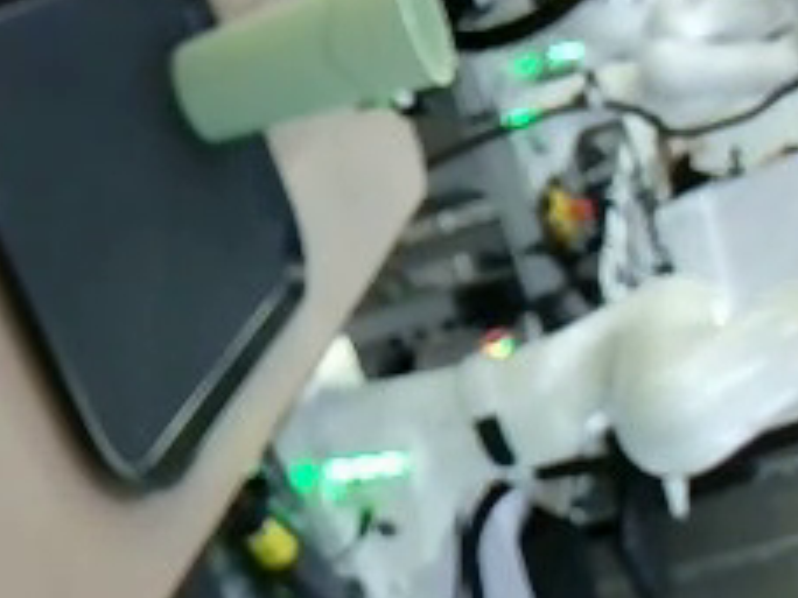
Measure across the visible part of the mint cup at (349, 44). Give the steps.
Actual span ~ 17.2 cm
Edge pixels: (186, 110), (443, 8)
Span in the image = sqrt((443 - 186)**2 + (110 - 8)**2) = 277 px
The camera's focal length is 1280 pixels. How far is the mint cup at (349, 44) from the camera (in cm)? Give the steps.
Depth = focal length * actual span / span in the image = 1280 * 17.2 / 277 = 79.5 cm
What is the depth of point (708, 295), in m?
1.061
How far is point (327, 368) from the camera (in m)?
1.284
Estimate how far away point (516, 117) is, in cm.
258.8
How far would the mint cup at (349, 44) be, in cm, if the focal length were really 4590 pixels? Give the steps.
Depth = focal length * actual span / span in the image = 4590 * 17.2 / 277 = 285.0 cm
